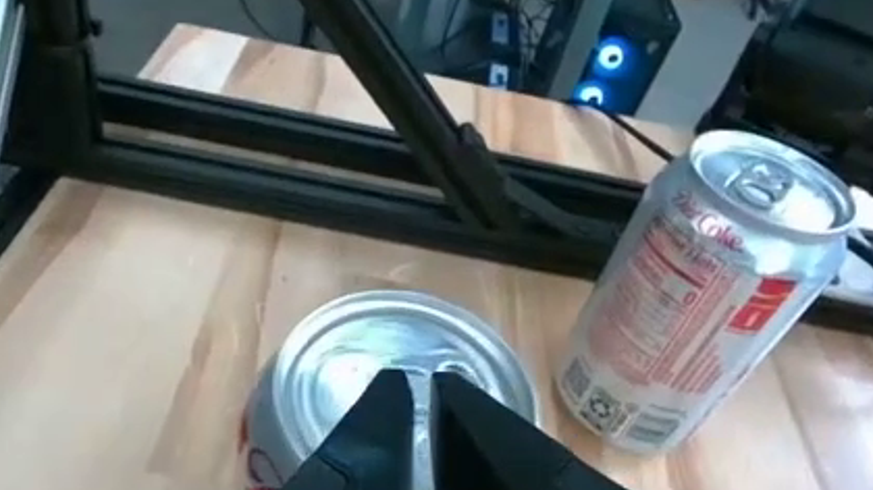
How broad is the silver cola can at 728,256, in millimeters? 63 millimeters
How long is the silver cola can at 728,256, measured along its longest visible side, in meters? 0.127 meters
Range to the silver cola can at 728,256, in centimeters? 20.9 centimeters
